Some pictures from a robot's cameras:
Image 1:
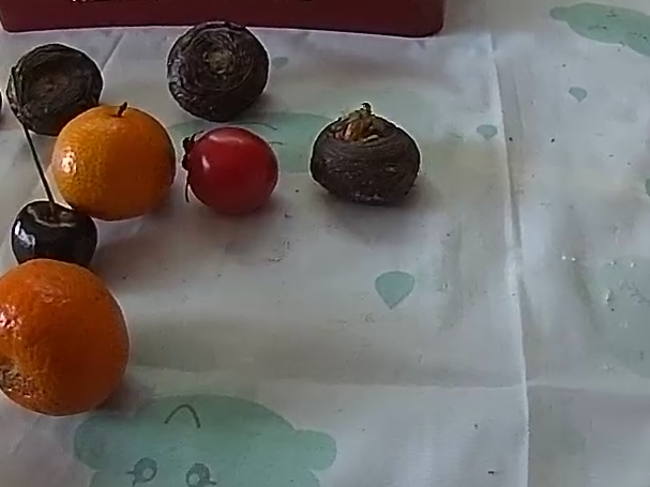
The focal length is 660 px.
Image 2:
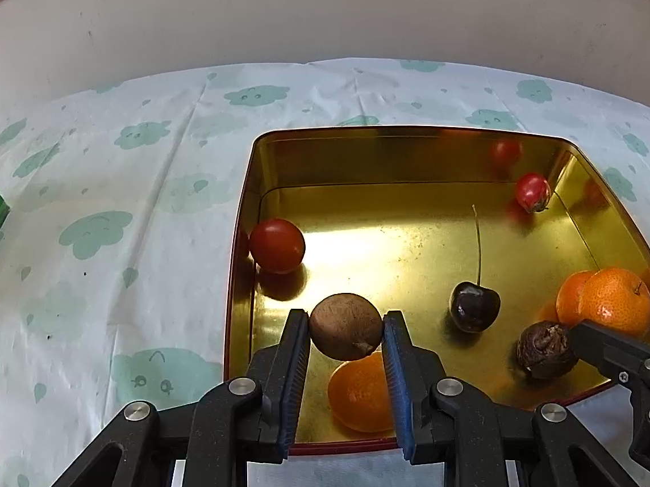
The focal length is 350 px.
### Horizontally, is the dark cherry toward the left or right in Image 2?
right

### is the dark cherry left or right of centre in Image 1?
left

